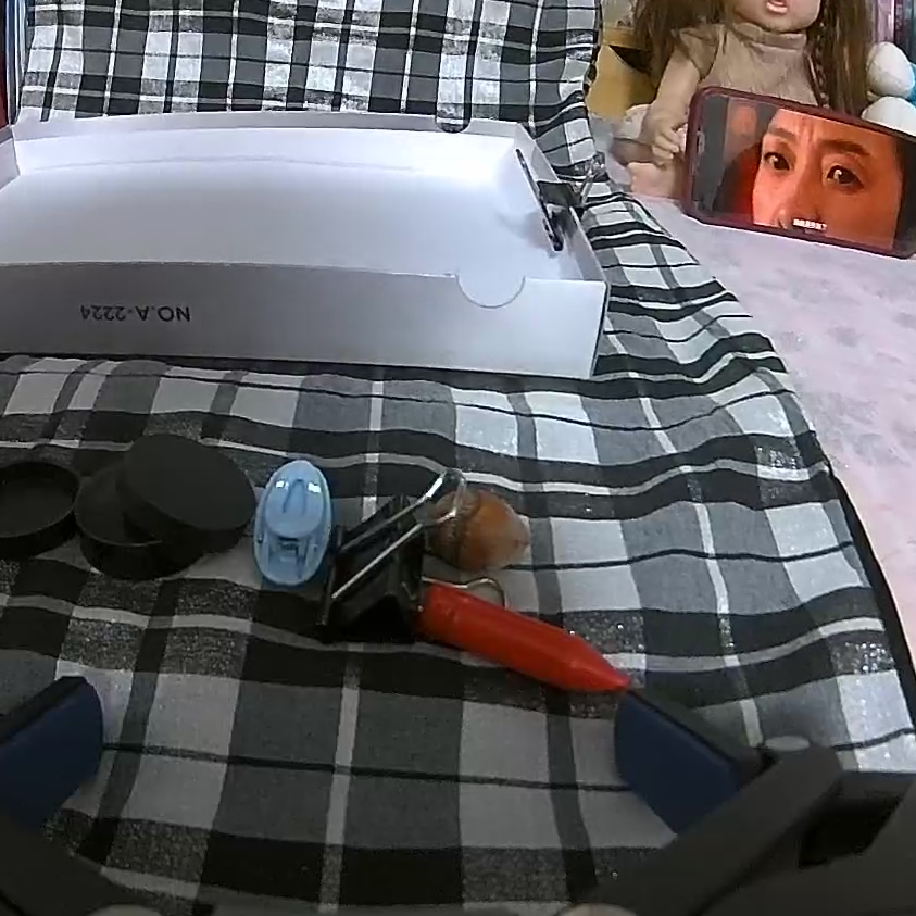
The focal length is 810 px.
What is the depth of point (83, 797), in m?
0.138
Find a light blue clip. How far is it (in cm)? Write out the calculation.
Position in the image: (295, 524)
Opposite edges: (252, 525), (334, 525)
Apparent size = 334 - 252 = 82 px
True size ≈ 1.9 cm
Depth = focal length · true size / apparent size = 810 · 1.9 / 82 = 18.8 cm
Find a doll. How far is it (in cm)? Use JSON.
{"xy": [756, 4], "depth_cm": 39.0}
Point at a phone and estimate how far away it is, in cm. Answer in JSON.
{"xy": [803, 172], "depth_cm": 39.4}
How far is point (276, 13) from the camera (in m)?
0.465
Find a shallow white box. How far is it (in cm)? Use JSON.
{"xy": [190, 313], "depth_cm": 24.8}
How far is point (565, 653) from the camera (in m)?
0.161
